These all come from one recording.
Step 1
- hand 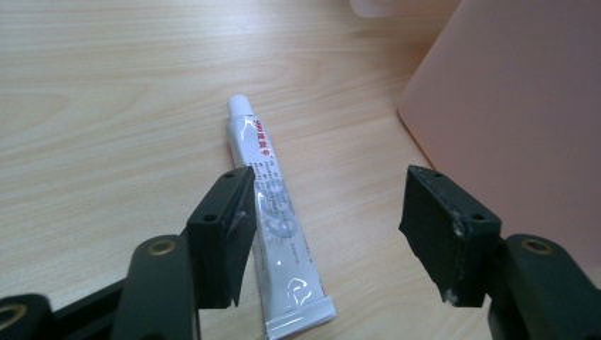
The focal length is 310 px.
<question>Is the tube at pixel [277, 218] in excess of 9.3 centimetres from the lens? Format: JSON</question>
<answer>{"value": true}</answer>
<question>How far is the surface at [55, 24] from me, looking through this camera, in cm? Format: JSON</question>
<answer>{"value_cm": 19}</answer>
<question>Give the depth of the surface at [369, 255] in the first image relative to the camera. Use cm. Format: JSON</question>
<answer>{"value_cm": 17}</answer>
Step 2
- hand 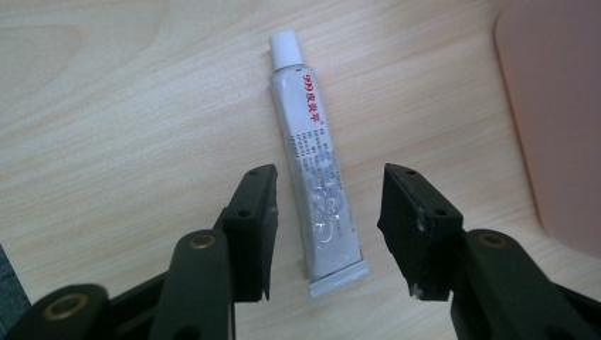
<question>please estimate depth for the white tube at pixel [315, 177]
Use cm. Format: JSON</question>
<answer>{"value_cm": 15}</answer>
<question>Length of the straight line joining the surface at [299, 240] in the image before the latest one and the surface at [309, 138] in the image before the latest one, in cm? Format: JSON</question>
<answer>{"value_cm": 7}</answer>
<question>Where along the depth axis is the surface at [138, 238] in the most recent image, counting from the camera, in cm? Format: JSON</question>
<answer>{"value_cm": 15}</answer>
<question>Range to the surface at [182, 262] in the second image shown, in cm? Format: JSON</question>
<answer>{"value_cm": 6}</answer>
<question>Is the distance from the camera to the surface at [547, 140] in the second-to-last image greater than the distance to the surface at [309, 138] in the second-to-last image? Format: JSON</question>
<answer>{"value": false}</answer>
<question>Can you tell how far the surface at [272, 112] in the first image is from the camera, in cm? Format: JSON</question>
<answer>{"value_cm": 20}</answer>
